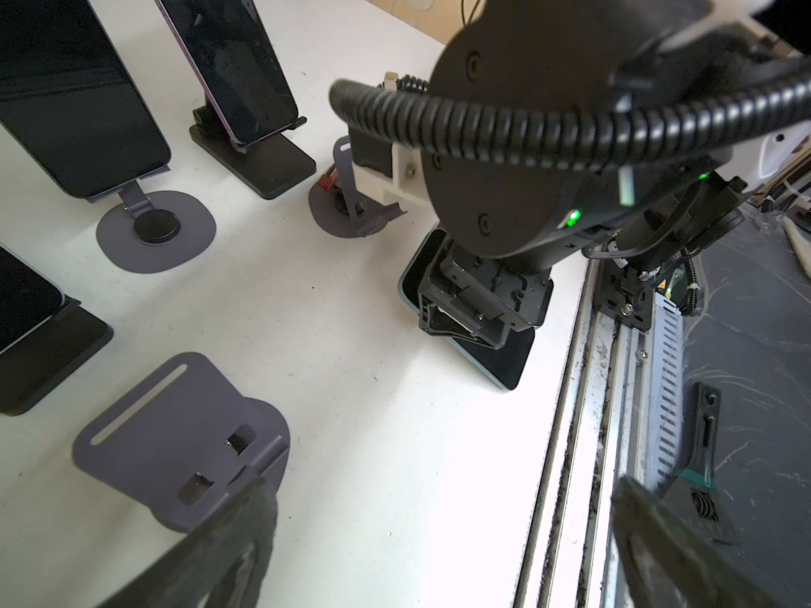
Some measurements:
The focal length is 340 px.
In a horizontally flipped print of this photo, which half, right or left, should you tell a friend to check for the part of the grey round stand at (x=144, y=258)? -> Right.
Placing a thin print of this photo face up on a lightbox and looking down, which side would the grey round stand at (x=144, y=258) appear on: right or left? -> Left.
